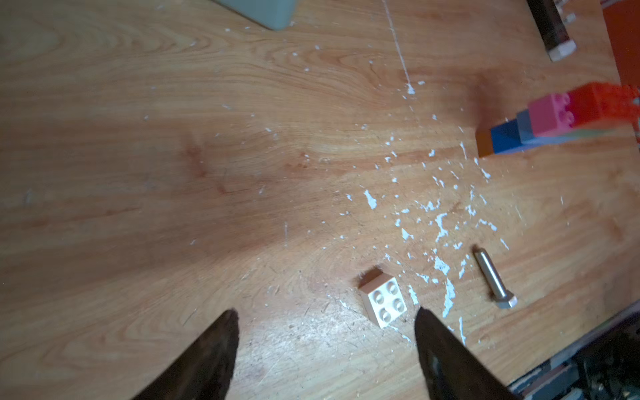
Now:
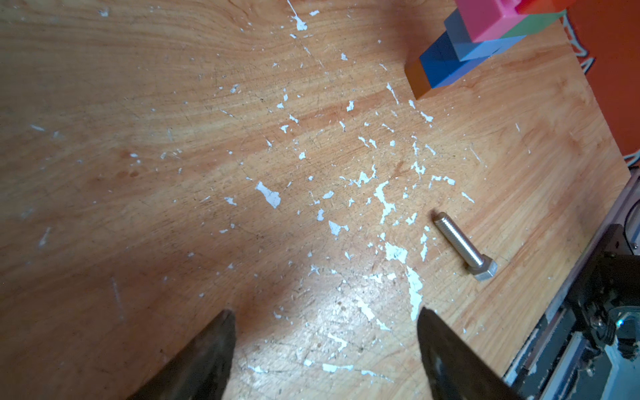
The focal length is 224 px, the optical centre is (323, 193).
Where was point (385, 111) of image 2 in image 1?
[455, 162]
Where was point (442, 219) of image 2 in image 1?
[481, 253]
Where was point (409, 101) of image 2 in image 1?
[474, 158]
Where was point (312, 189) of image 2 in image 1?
[396, 203]
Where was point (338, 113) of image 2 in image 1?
[422, 156]
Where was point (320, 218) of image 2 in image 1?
[397, 224]
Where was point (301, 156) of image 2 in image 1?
[393, 180]
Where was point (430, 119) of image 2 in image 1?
[488, 176]
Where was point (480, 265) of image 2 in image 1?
[503, 296]
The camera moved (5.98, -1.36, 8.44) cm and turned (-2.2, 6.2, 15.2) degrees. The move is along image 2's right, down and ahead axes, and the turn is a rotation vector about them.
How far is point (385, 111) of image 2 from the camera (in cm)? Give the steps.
Match in image 1: (455, 162)
Lens distortion: small
Without the rotation = (455, 162) rotated by (2.2, -6.2, -15.2) degrees = (412, 126)
Disparity in x = 412 - 385 = 27 px
Pixels from centre = 412 - 323 = 89 px
Depth = (focal length * move right - pixels from centre * move ahead) / disparity = (224 * 5.98 - 89 * 8.44) / 27 = (1339.52 - 751.16) / 27 = 588.36 / 27 = 21.8 cm
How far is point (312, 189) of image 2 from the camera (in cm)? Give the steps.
Match in image 1: (396, 203)
Lens distortion: small
Without the rotation = (396, 203) rotated by (2.2, -6.2, -15.2) degrees = (369, 179)
Disparity in x = 369 - 312 = 57 px
Pixels from centre = 369 - 323 = 46 px
Depth = (focal length * move right - pixels from centre * move ahead) / disparity = (224 * 5.98 - 46 * 8.44) / 57 = (1339.52 - 388.24) / 57 = 951.28 / 57 = 16.7 cm
